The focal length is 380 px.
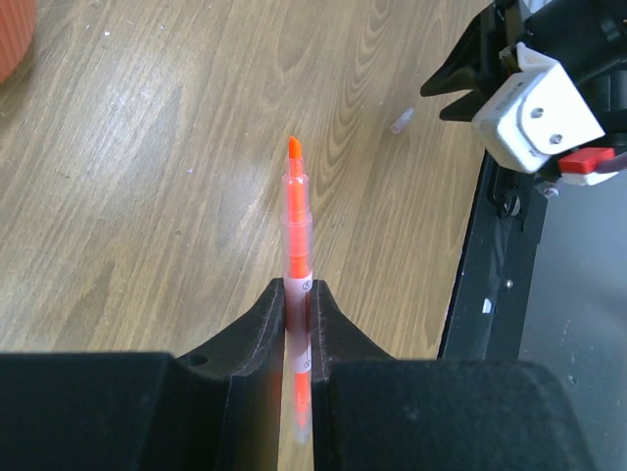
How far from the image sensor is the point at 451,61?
1.056ft

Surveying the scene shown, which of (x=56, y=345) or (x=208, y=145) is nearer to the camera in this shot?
(x=56, y=345)

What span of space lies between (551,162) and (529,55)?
61mm

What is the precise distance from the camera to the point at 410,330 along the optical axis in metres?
0.379

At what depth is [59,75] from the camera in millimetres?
241

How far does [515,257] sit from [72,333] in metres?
0.464

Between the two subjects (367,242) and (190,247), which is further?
(367,242)

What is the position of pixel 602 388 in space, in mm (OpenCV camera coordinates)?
(426, 219, 563)

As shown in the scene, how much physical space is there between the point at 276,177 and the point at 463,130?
0.813ft

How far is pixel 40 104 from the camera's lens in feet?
0.771

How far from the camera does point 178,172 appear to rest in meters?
0.275

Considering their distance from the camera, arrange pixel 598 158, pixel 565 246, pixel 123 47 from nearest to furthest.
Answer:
1. pixel 598 158
2. pixel 123 47
3. pixel 565 246

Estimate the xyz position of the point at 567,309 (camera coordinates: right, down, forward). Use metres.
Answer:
(0.348, 0.096, 0.525)

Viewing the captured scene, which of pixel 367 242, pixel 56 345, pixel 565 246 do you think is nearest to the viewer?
pixel 56 345

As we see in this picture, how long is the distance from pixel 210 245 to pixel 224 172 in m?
0.057

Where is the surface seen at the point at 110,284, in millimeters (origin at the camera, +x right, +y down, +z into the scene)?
(-134, 29, 249)

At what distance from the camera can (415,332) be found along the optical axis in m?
0.382

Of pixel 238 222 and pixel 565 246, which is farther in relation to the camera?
pixel 565 246

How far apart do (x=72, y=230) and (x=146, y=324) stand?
3.02 inches

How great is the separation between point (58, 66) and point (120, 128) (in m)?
0.050

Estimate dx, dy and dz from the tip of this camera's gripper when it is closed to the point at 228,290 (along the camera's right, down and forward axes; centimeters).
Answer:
(-5.9, 1.9, 13.9)

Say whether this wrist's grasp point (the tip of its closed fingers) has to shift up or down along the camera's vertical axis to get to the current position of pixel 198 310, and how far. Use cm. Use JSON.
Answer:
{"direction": "down", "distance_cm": 3.2}

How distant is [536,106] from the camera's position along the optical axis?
195 mm

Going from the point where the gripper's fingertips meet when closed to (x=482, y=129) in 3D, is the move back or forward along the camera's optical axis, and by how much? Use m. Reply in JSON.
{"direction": "forward", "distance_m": 0.062}

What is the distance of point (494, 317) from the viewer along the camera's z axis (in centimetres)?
44.5

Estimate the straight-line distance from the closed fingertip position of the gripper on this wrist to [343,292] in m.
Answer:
0.196

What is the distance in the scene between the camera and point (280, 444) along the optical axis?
0.302 meters
